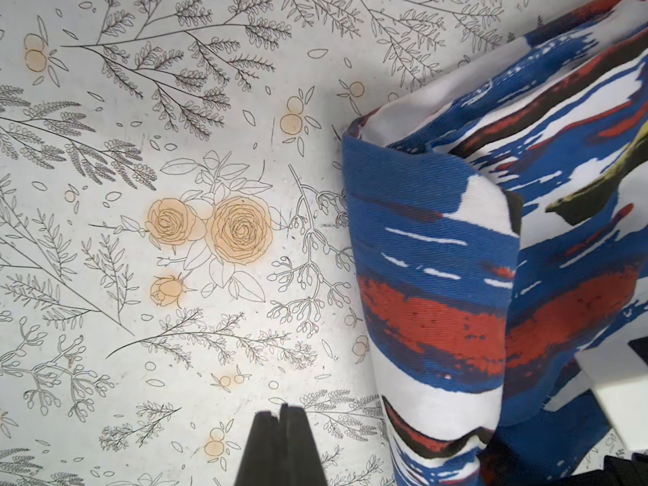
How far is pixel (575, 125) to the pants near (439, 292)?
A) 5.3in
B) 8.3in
A
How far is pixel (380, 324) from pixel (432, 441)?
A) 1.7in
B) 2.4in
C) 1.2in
B
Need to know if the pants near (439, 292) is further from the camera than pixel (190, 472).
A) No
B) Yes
A
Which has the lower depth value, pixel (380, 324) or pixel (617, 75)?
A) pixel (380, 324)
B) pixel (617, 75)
A
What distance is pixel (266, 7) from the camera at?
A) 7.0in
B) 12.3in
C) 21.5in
A
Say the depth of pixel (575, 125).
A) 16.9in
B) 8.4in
B
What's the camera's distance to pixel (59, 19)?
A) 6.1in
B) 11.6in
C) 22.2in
A
